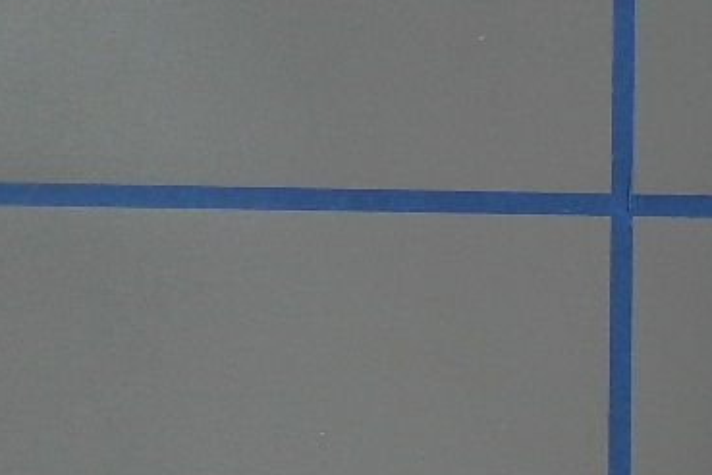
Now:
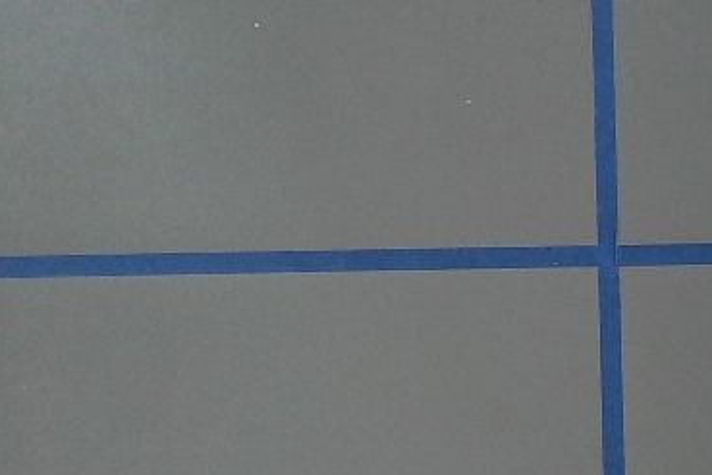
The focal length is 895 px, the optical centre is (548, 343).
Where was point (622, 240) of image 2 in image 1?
[636, 189]
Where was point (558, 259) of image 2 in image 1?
[569, 206]
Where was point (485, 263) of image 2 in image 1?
[493, 208]
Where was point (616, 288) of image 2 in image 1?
[629, 240]
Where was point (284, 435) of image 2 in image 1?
[279, 379]
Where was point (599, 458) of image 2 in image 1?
[604, 413]
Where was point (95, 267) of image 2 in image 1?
[84, 196]
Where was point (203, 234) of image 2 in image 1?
[199, 166]
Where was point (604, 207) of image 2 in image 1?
[619, 154]
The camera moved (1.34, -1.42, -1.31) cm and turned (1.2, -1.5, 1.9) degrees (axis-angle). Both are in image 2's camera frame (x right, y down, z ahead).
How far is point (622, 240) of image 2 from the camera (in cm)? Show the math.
Same point in image 1: (636, 189)
Lens distortion: small
Corrected for the turn = (636, 189) rotated by (-1.2, 1.5, -1.9) degrees = (655, 205)
Disparity in y = 205 - 240 = -35 px
Pixels from centre = 205 - 343 = -138 px
Depth = (focal length · move down - pixels from centre · move ahead) / disparity = (895 · (-1.42) - (-138) · (-1.31)) / (-35) = (-1270.9 - 180.78) / (-35) = -1451.68 / (-35) = 41.5 cm
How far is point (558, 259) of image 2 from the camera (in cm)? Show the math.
Same point in image 1: (569, 206)
Lens distortion: small
Corrected for the turn = (569, 206) rotated by (-1.2, 1.5, -1.9) degrees = (588, 224)
Disparity in y = 224 - 259 = -35 px
Pixels from centre = 224 - 343 = -119 px
Depth = (focal length · move down - pixels from centre · move ahead) / disparity = (895 · (-1.42) - (-119) · (-1.31)) / (-35) = (-1270.9 - 155.89) / (-35) = -1426.79 / (-35) = 40.8 cm
